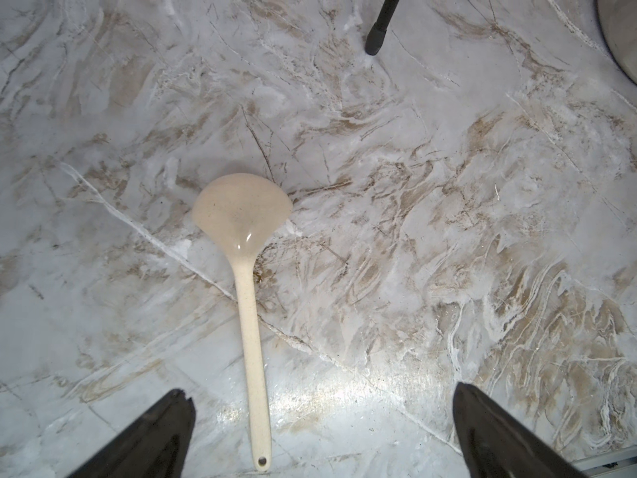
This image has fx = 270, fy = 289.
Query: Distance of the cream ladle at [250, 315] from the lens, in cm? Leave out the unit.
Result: 24
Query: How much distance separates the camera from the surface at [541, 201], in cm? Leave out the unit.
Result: 32
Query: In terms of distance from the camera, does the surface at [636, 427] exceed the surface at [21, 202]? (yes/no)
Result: yes
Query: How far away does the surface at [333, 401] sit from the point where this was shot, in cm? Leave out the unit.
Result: 27
